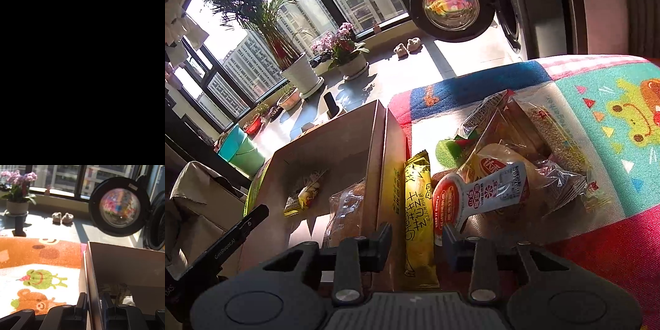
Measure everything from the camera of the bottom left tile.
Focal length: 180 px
**Question:** Estimate the real-world distance between the spot at pixel (150, 234) and the cardboard box at (143, 264). No need to be exact.
**Answer:** approximately 119 cm

**Question:** Tell me how far it is between the spot at pixel (22, 169) and the spot at pixel (129, 183). No need to be exact.
**Answer:** approximately 148 cm

**Question:** Who's farther from the camera here, the cardboard box at (143, 264) or the spot at pixel (42, 311)?
**Answer:** the cardboard box at (143, 264)

**Question:** The spot at pixel (22, 169) — depth? No need to be exact.
**Answer:** approximately 212 cm

**Question:** What's the depth of the spot at pixel (78, 196) in this frame? No need to be exact.
**Answer:** approximately 227 cm

**Question:** Please report the distance between the lens and the spot at pixel (129, 183). No need to be exact.
**Answer:** approximately 133 cm

